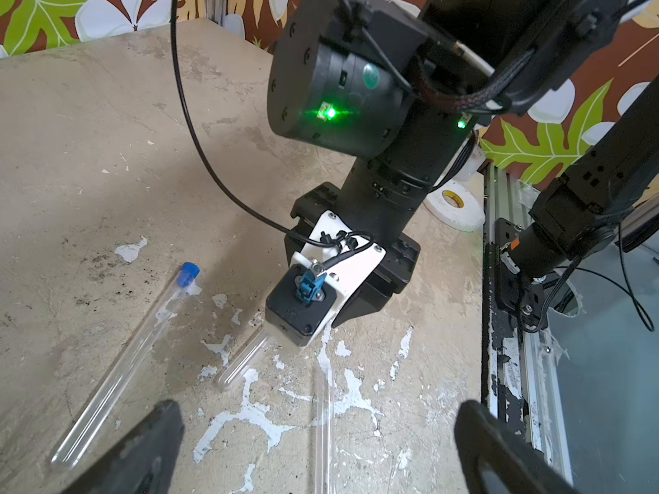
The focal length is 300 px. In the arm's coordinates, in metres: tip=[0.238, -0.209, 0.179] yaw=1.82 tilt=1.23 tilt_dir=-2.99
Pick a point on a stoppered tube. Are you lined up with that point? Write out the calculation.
Stoppered tube: at (123, 368)
Where the gripper would land if lowered straight down: (252, 491)
Error right in the image ≈ -0.110 m
Error up in the image ≈ 0.067 m
Image right, in the arm's axes = (cos(yaw), sin(yaw)) = (cos(1.82), sin(1.82)) = (-0.247, 0.969)
Image up, in the arm's axes = (-sin(yaw), cos(yaw)) = (-0.969, -0.247)
Move = error right * image right + error up * image up = -0.110 * (-0.247, 0.969) + 0.067 * (-0.969, -0.247) = (-0.038, -0.123) m
Goal = tip + move = (0.238, -0.209) + (-0.038, -0.123) = (0.200, -0.332) m
Length of the move = sqrt((-0.038)^2 + (-0.123)^2) = 0.129 m
Lined up (within 0.02 m)? 0.129 >= 0.02, so no
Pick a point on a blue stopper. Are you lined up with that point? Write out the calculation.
Blue stopper: at (188, 273)
Where the gripper would land if lowered straight down: (252, 491)
Error right in the image ≈ -0.084 m
Error up in the image ≈ 0.148 m
Image right, in the arm's axes = (cos(yaw), sin(yaw)) = (cos(1.82), sin(1.82)) = (-0.247, 0.969)
Image up, in the arm's axes = (-sin(yaw), cos(yaw)) = (-0.969, -0.247)
Move = error right * image right + error up * image up = -0.084 * (-0.247, 0.969) + 0.148 * (-0.969, -0.247) = (-0.123, -0.118) m
Goal = tip + move = (0.238, -0.209) + (-0.123, -0.118) = (0.115, -0.327) m
Length of the move = sqrt((-0.123)^2 + (-0.118)^2) = 0.170 m
Lined up (within 0.02 m)? 0.170 >= 0.02, so no
